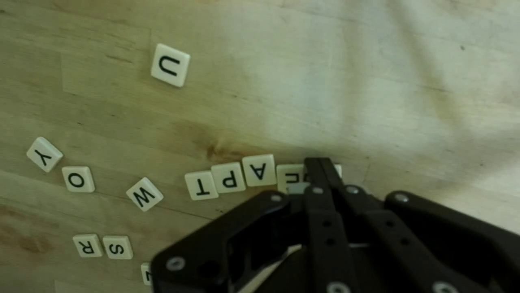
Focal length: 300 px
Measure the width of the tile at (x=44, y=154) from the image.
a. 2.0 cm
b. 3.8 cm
a.
